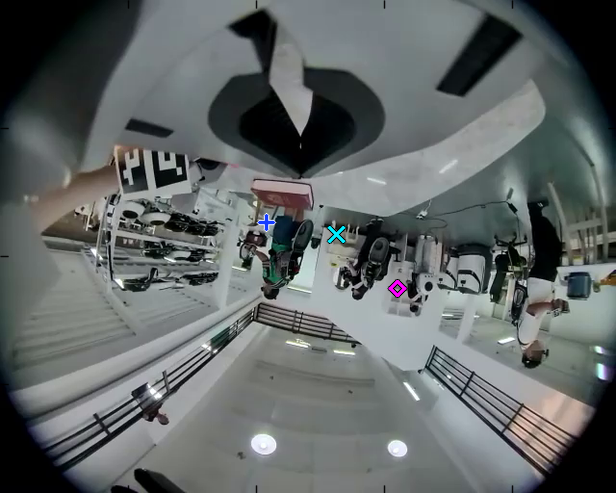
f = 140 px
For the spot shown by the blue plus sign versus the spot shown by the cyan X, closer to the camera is the spot shown by the blue plus sign.
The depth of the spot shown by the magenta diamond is 3.22 m.
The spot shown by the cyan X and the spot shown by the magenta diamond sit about 2.09 m from each other.
